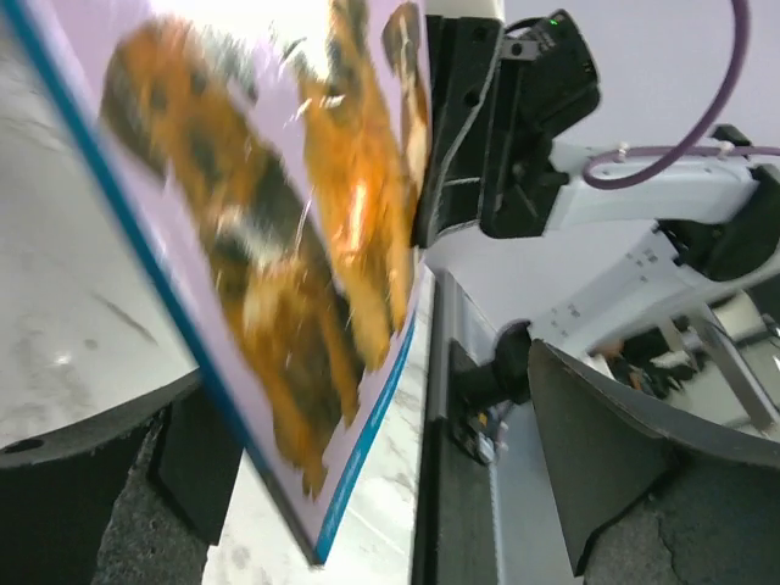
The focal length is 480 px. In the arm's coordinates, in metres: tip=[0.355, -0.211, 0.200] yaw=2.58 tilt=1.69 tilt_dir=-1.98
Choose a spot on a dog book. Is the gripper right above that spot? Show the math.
Dog book: at (252, 134)
Going straight down, the gripper lands at: (372, 365)
Error right in the image ≈ -0.074 m
Error up in the image ≈ -0.017 m, after correcting for the viewing angle (in raw pixels, the point is above the landing spot)
Image right, in the arm's axes = (cos(yaw), sin(yaw)) = (cos(2.58), sin(2.58)) = (-0.846, 0.533)
Image up, in the arm's axes = (-sin(yaw), cos(yaw)) = (-0.533, -0.846)
Move = error right × image right + error up × image up = -0.074 × (-0.846, 0.533) + (-0.017) × (-0.533, -0.846) = (0.072, -0.025) m
New position = tip + move = (0.355, -0.211) + (0.072, -0.025) = (0.427, -0.236) m
Distance to move = √(0.072² + (-0.025)²) = 0.076 m
Lined up (within 0.02 m)? 0.076 ≥ 0.02, so no
